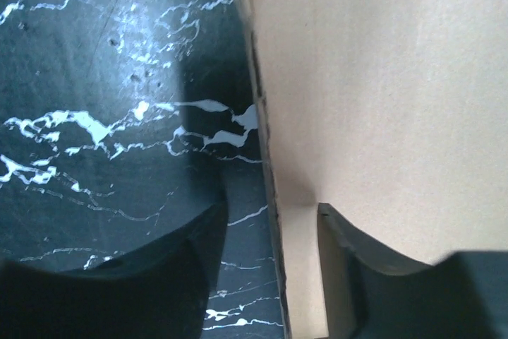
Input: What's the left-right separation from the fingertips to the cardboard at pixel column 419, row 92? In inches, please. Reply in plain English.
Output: My estimate is 2.7 in to the right.
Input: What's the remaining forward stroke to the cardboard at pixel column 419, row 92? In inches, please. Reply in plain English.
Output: Looks like 1.3 in.
